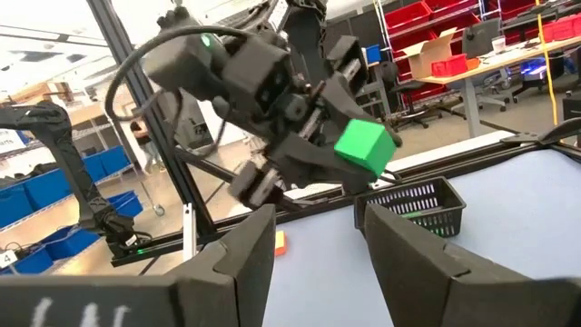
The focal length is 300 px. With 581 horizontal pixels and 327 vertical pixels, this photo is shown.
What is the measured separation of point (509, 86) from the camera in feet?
11.471

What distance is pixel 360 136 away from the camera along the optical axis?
0.696 feet

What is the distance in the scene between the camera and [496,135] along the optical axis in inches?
26.50

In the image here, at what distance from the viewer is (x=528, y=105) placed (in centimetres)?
303.3

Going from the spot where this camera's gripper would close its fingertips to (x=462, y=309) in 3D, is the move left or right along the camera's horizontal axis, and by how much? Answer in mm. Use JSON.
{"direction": "right", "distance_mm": 22}

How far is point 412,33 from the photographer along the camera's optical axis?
3.620 meters

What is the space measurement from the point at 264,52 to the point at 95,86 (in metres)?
4.854

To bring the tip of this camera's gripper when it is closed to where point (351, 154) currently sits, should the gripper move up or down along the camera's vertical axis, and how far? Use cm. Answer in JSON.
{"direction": "up", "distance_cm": 2.6}

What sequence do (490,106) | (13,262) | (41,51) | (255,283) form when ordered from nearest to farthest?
1. (255,283)
2. (13,262)
3. (490,106)
4. (41,51)

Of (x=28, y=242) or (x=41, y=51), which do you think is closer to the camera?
(x=28, y=242)

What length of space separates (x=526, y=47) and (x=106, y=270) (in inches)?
154.56

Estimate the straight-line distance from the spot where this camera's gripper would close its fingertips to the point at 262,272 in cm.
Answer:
3.6

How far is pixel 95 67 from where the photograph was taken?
4076mm

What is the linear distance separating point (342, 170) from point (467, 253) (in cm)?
16.1

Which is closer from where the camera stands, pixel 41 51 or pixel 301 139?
pixel 301 139

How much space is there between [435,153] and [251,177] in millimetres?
582

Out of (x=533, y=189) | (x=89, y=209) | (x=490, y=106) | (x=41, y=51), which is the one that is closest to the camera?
(x=533, y=189)

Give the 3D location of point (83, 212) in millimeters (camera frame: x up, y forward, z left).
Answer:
(-104, 644, 459)

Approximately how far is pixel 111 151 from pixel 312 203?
138.89 inches

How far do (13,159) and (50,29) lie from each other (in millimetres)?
1700

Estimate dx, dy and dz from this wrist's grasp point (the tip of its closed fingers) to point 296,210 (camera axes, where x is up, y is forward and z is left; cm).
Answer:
(-7.7, 51.3, 0.0)

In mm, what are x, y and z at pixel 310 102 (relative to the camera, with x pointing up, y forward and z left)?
(54, 255, -16)

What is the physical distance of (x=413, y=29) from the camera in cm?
357.7

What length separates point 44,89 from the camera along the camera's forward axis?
3741 millimetres

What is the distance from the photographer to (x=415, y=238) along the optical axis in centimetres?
7.5

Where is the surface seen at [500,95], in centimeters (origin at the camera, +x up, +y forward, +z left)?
(80.4, 338.1, -243.1)

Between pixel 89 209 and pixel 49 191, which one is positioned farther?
pixel 49 191
